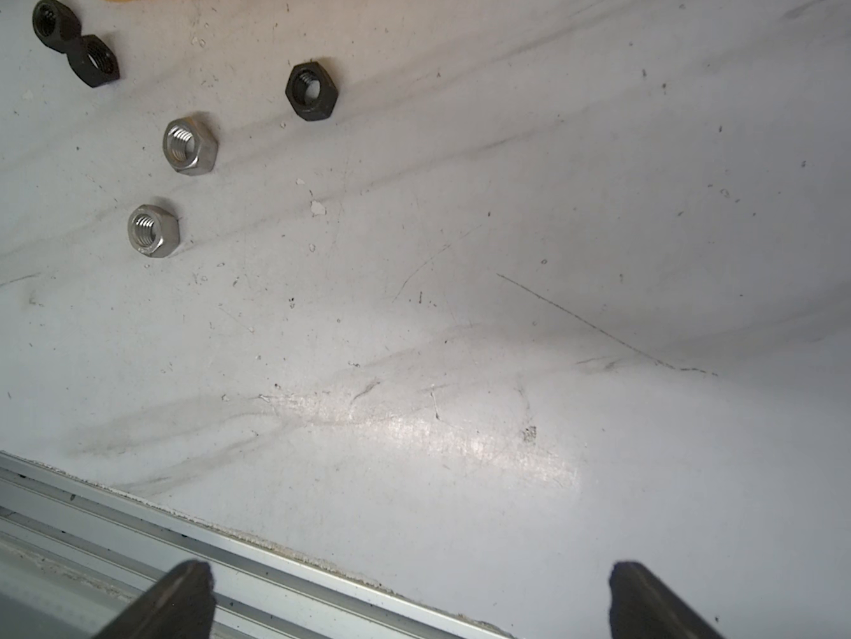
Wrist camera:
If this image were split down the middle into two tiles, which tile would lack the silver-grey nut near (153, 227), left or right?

right

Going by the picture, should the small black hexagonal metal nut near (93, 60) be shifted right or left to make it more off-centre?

left

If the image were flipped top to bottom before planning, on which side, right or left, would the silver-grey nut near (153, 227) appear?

left

